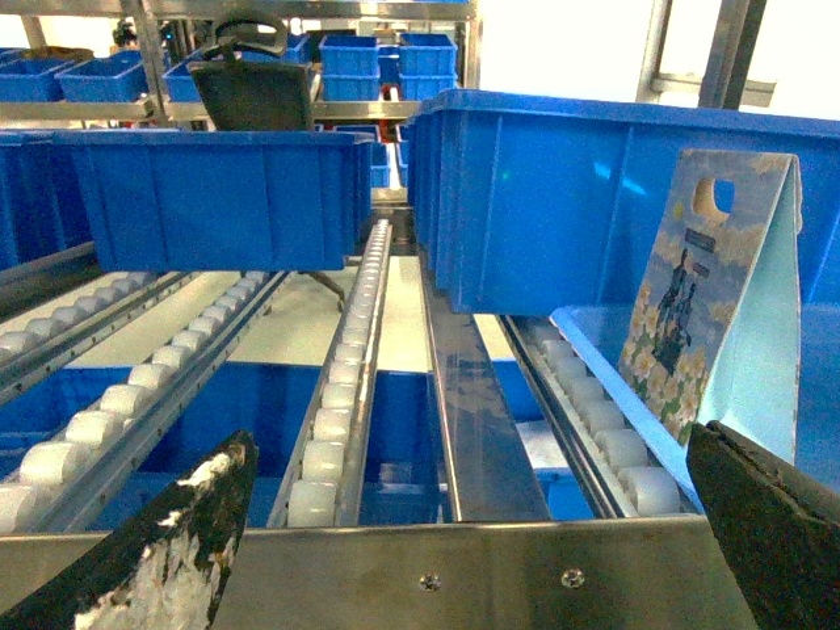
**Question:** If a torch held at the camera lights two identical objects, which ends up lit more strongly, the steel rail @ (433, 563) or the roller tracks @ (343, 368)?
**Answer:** The steel rail.

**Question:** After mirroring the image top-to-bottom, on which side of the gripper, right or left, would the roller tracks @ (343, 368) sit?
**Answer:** Left.

